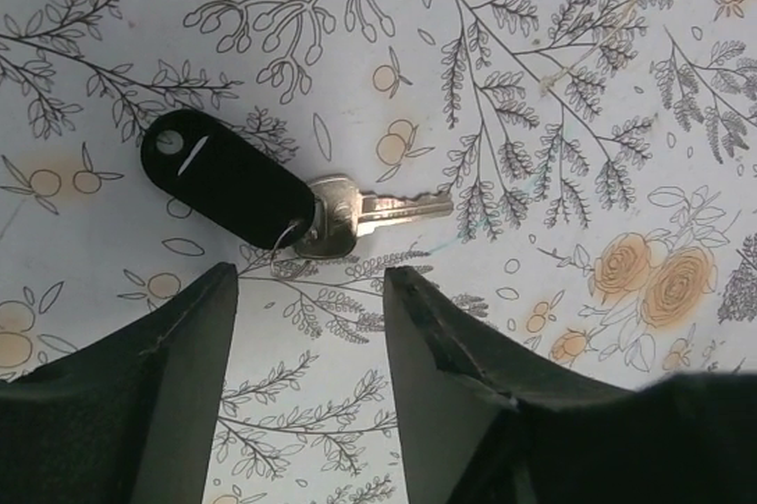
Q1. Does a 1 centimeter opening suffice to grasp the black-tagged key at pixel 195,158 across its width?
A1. no

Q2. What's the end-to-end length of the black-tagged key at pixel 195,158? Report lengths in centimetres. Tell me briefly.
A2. The longest visible dimension of the black-tagged key at pixel 195,158 is 4.8 centimeters.

